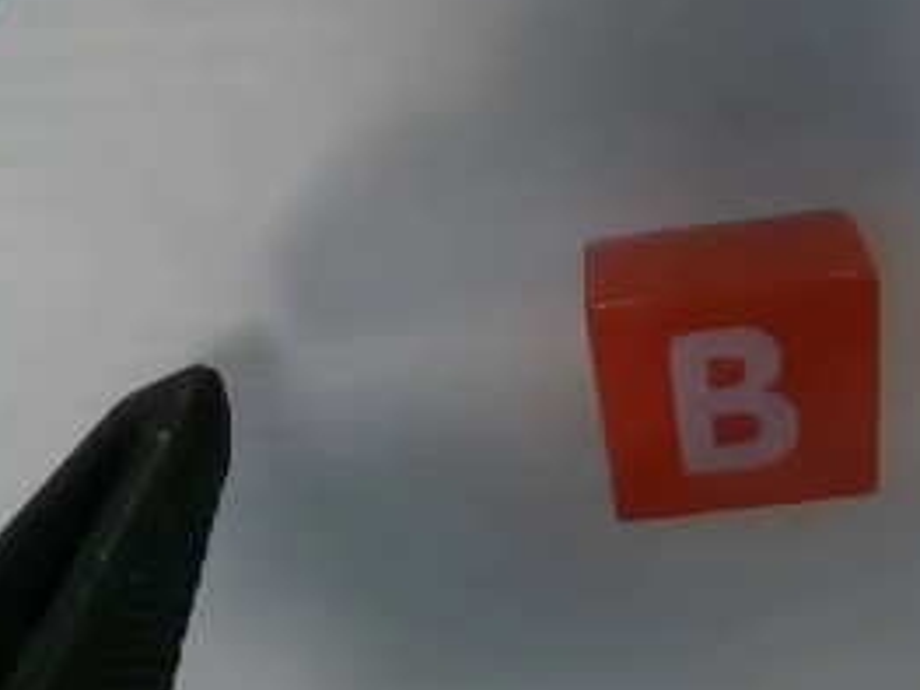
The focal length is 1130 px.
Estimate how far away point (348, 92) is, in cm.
11.8
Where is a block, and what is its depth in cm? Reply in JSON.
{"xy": [729, 306], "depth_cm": 11.4}
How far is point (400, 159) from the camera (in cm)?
12.3
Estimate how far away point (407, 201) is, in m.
0.125
